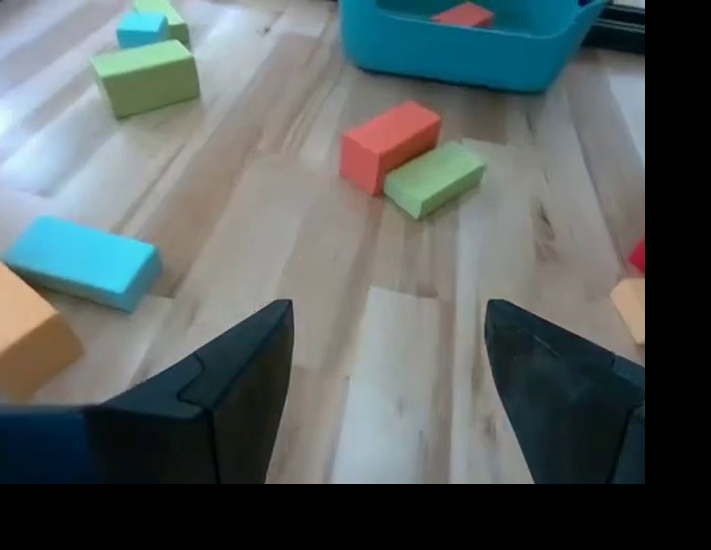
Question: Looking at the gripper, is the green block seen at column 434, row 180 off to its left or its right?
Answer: right

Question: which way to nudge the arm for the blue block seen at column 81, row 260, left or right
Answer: left

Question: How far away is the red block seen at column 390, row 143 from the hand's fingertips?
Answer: 16 cm

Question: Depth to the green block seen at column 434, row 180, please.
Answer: 25 cm

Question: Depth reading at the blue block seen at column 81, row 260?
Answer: 19 cm

